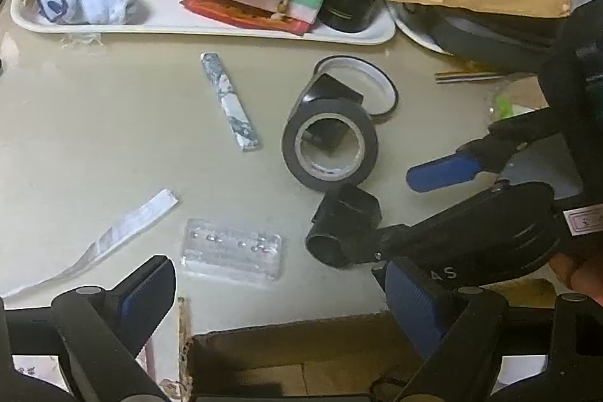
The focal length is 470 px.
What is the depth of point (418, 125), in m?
0.450
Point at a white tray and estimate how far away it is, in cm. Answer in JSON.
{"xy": [159, 11], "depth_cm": 47.4}
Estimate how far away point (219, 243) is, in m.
0.325
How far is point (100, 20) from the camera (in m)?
0.422
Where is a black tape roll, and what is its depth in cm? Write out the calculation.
Pixel: (347, 114)
Opposite edges: (282, 154), (375, 133)
Span in the image = sqrt((375 - 282)^2 + (154 - 133)^2) = 95 px
Physical span: about 7.1 cm
Distance from the camera = focal length * physical span / span in the image = 470 * 7.1 / 95 = 35.1 cm
